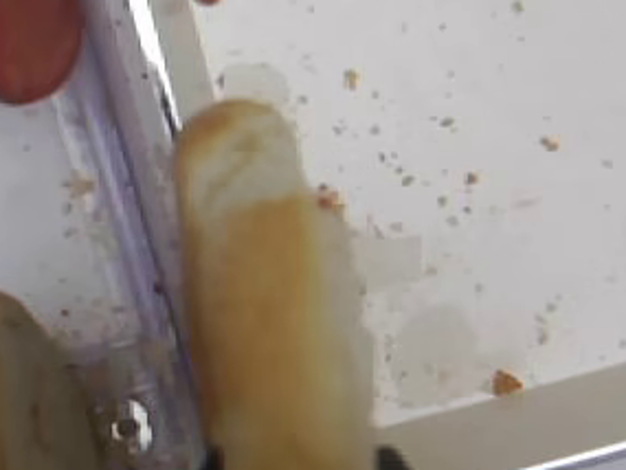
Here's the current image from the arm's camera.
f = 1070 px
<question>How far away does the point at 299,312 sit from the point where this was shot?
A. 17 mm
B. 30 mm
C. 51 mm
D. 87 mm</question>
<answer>D. 87 mm</answer>
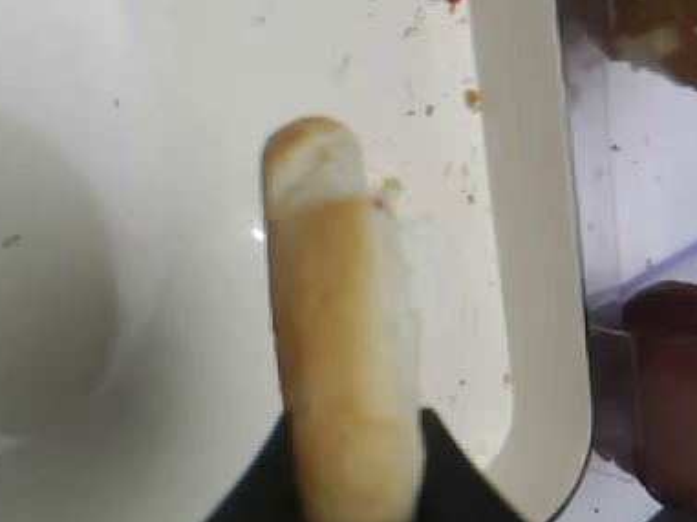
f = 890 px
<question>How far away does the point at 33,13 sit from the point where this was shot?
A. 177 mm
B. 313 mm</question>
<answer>A. 177 mm</answer>
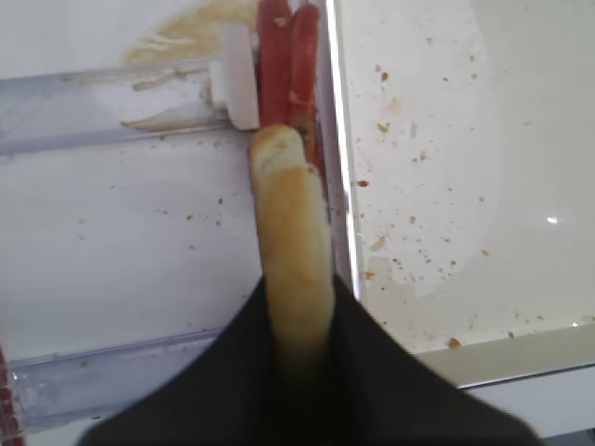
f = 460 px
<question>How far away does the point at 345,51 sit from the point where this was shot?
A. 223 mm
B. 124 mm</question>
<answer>A. 223 mm</answer>
